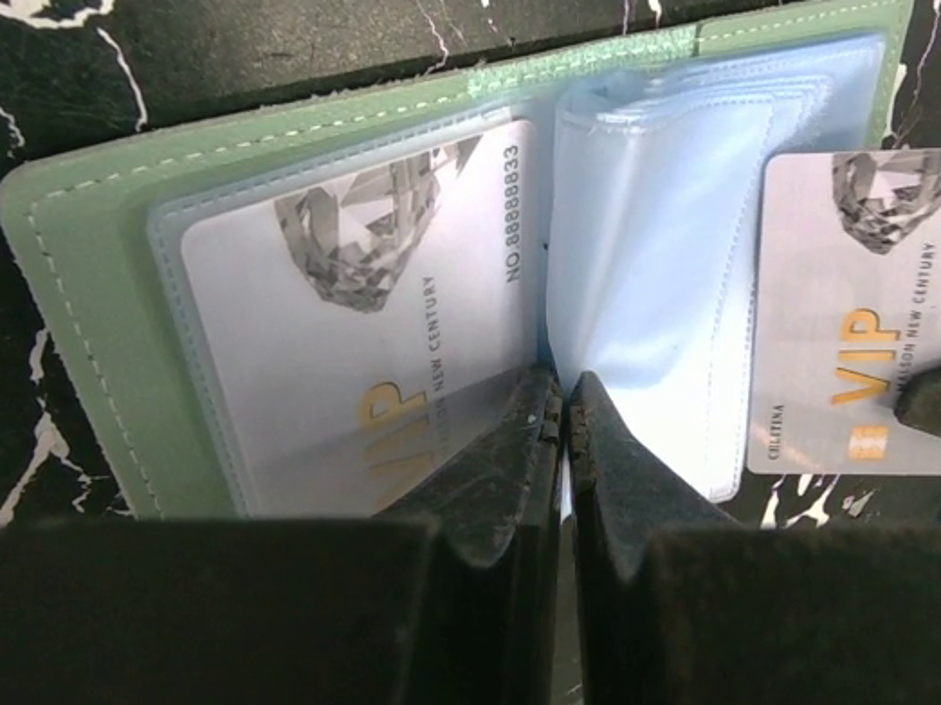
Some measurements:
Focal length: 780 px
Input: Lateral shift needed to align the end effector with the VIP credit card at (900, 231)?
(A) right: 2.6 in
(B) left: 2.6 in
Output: A
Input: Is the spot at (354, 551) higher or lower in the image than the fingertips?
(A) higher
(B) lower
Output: B
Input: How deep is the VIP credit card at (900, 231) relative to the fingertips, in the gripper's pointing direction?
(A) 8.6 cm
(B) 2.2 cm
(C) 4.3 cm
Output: B
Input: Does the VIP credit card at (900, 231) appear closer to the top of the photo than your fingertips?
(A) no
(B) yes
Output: B
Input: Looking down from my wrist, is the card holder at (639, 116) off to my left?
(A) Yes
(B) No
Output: B
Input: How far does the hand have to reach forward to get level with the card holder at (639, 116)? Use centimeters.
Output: 1.6 cm
